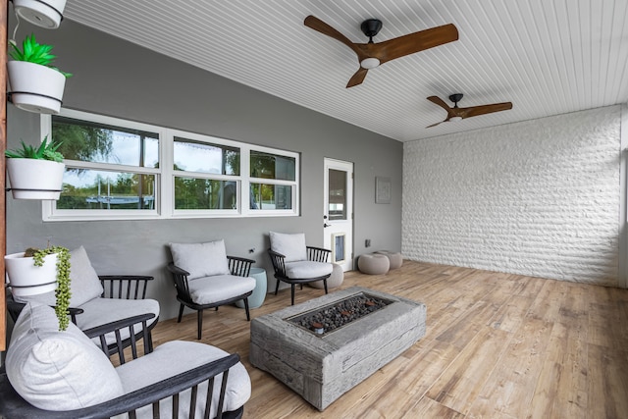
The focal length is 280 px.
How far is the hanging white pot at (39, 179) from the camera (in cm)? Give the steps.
Opposite edges: (7, 178), (63, 178)
True span: about 18.3 cm
Span in the image = 63 - 7 = 56 px
Depth = focal length * true span / span in the image = 280 * 18.3 / 56 = 91.5 cm
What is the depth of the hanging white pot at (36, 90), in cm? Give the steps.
Opposite edges: (8, 87), (65, 87)
True span: about 18.3 cm
Span in the image = 65 - 8 = 57 px
Depth = focal length * true span / span in the image = 280 * 18.3 / 57 = 89.9 cm
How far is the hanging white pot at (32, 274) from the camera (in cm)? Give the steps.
Opposite edges: (6, 274), (57, 274)
True span: about 16.3 cm
Span in the image = 57 - 6 = 51 px
Depth = focal length * true span / span in the image = 280 * 16.3 / 51 = 89.5 cm
